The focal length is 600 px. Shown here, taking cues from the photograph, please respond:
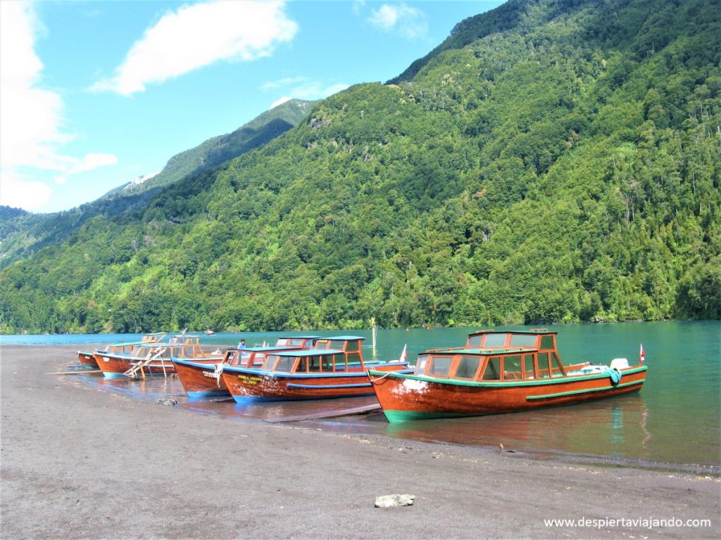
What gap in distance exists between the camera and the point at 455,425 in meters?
25.4

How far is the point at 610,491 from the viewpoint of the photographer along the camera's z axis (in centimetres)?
1420

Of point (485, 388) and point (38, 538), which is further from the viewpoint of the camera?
point (485, 388)

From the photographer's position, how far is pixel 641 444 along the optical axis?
21203 millimetres

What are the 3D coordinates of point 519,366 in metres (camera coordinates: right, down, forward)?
(7.55, 4.60, 28.69)

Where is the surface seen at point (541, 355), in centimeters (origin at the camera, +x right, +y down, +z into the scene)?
(904, 428, 3022)

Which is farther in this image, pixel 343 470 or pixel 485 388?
pixel 485 388

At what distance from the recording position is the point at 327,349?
38.2 meters

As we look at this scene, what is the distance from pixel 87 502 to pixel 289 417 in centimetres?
1669

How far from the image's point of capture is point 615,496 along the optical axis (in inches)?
537

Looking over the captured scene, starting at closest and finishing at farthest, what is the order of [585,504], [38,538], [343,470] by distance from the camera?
[38,538] < [585,504] < [343,470]

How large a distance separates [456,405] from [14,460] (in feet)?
55.7

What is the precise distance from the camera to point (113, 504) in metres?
12.6

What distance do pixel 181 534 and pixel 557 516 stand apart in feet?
23.6

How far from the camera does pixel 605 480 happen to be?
15.4 metres

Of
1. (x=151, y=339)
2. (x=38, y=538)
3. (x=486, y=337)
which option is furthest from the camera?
(x=151, y=339)

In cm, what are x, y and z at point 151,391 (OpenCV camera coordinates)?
(-1489, 863, 4291)

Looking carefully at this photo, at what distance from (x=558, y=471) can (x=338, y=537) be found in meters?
8.38

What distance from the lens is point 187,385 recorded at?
1539 inches

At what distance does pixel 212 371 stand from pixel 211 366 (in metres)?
0.34

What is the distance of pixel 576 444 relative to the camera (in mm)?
21422

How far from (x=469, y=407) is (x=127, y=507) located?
17335 millimetres
